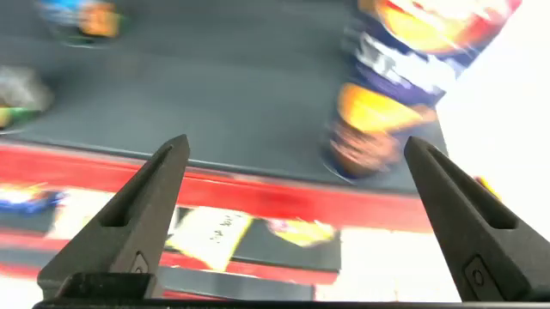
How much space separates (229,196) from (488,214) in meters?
0.197

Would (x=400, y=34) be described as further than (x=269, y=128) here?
No

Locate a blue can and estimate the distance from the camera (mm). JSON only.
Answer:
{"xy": [404, 86], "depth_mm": 153}

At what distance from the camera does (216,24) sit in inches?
13.93

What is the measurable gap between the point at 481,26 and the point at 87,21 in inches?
13.96

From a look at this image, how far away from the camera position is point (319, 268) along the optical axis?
59.8 cm

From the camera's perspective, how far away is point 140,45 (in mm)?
325

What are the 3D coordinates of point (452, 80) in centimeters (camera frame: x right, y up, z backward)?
(9.2, 3.8, -14.5)

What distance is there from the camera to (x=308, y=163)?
24.5cm

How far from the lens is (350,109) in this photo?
0.617 feet

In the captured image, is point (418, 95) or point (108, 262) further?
point (418, 95)

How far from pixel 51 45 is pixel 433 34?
1.246 ft

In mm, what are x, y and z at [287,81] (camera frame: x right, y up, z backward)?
(15, 78, -302)

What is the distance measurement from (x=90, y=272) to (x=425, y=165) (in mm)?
109

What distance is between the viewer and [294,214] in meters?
0.257

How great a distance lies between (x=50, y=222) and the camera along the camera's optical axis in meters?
0.611

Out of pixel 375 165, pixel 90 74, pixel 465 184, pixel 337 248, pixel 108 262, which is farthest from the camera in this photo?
pixel 337 248

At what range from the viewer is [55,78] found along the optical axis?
0.951 ft
